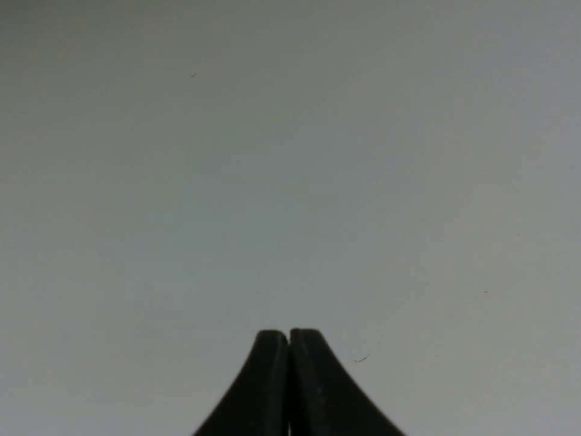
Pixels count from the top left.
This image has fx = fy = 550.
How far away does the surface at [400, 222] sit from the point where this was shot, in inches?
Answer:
The camera is 29.7 in from the surface at [400, 222].
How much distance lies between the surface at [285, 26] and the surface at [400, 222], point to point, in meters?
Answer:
0.348 m or so.
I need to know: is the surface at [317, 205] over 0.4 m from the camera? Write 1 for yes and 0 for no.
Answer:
1
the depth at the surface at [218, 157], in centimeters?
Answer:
Maybe 81.3 cm.
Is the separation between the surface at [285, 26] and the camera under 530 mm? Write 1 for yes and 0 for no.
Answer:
0
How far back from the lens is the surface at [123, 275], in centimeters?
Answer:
Roughly 79.4 cm.
